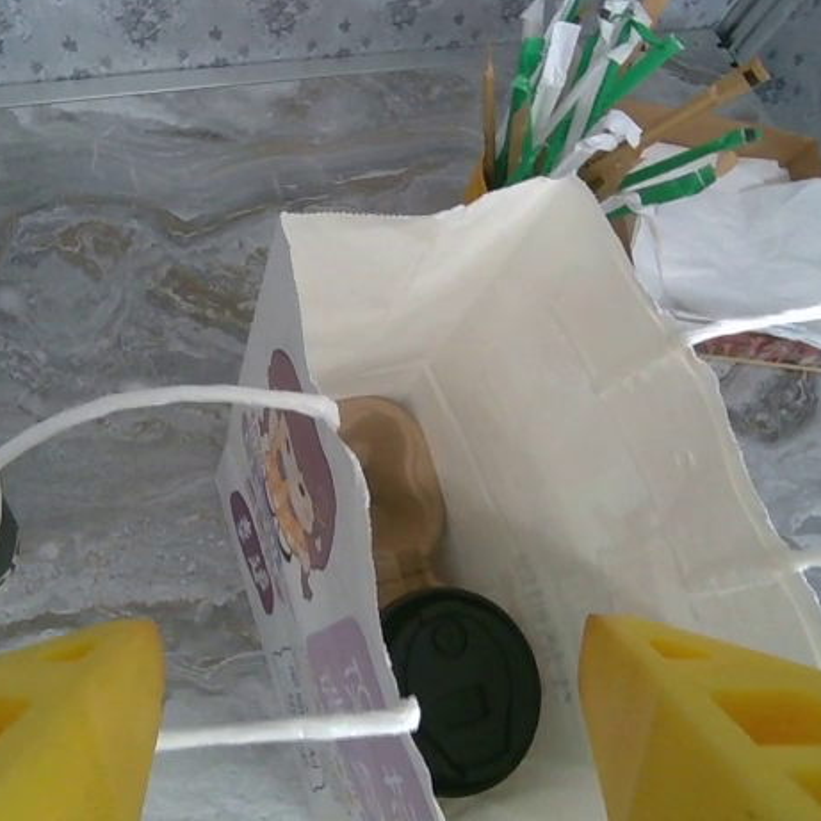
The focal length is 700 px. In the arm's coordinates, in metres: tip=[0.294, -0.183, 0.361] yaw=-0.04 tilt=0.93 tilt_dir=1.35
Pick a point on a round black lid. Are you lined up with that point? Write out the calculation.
Round black lid: at (460, 652)
Spot straight below the gripper: (231, 719)
Error right in the picture ~ 0.092 m
Error up in the picture ~ 0.026 m
Picture right, in the arm's axes = (cos(yaw), sin(yaw)) = (cos(-0.04), sin(-0.04)) = (0.999, -0.040)
Picture up, in the arm's axes = (-sin(yaw), cos(yaw)) = (0.040, 0.999)
Move = error right * picture right + error up * picture up = 0.092 * (0.999, -0.040) + 0.026 * (0.040, 0.999) = (0.093, 0.022) m
Goal = tip + move = (0.294, -0.183) + (0.093, 0.022) = (0.387, -0.161) m
Distance to move = sqrt(0.093**2 + 0.022**2) = 0.096 m
Lined up (within 0.02 m)? 0.096 >= 0.02, so no
